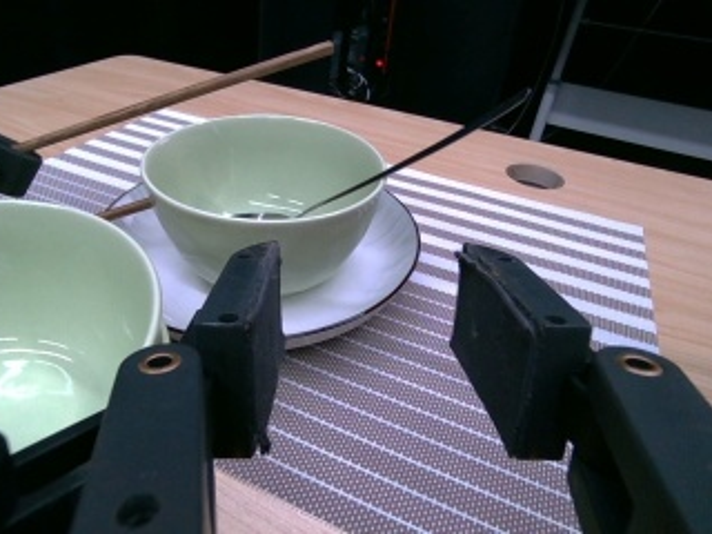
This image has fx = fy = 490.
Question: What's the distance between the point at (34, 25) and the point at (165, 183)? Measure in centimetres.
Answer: ~114.6 centimetres

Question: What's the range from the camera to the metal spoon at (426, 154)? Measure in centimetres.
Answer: ~22.5 centimetres

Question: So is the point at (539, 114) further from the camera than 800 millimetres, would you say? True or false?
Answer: True

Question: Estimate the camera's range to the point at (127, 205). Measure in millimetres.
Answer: ~262 millimetres

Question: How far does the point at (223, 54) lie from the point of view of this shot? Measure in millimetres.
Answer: ~1443 millimetres

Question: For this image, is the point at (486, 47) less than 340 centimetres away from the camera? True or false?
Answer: True

